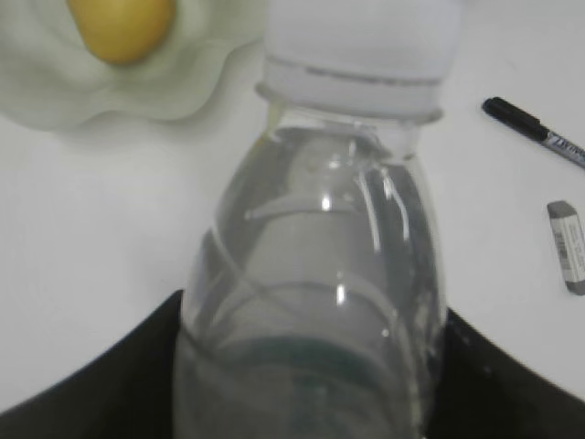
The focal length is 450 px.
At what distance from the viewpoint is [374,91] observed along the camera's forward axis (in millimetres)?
315

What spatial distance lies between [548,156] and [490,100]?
6.2 cm

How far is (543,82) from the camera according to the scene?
1.074 ft

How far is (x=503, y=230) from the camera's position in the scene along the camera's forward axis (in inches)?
12.46

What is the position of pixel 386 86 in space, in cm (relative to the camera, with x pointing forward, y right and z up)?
(31.4, 6.5, 8.1)

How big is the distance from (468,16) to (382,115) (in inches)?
3.69

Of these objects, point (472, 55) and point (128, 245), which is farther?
point (472, 55)

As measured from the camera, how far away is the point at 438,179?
0.31m

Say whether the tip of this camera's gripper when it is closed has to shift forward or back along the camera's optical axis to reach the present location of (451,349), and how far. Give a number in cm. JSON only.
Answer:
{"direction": "back", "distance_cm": 3.1}

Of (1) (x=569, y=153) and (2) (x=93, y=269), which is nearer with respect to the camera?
(2) (x=93, y=269)

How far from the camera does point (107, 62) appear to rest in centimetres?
27.3

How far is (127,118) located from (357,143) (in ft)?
0.51

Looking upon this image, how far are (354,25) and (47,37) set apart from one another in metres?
0.19

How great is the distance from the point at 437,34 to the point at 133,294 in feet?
0.87

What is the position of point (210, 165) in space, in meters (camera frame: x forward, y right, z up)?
(0.287, -0.053, 0.024)

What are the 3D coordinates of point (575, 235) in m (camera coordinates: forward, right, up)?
(0.315, 0.196, -0.023)

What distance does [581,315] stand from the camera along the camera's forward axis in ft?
1.06

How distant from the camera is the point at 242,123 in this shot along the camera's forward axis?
292mm

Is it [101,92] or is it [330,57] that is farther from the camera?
[330,57]

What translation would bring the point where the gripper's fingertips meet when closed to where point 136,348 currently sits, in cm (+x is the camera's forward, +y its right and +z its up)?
(-3.3, -3.2, 0.4)

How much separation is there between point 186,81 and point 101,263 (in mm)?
121

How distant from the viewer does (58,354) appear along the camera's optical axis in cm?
26.6

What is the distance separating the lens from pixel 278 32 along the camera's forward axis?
0.989ft

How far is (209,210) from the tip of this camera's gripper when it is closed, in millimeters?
176

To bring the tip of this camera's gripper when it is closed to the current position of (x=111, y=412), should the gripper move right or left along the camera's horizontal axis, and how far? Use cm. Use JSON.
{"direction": "left", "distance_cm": 2.9}
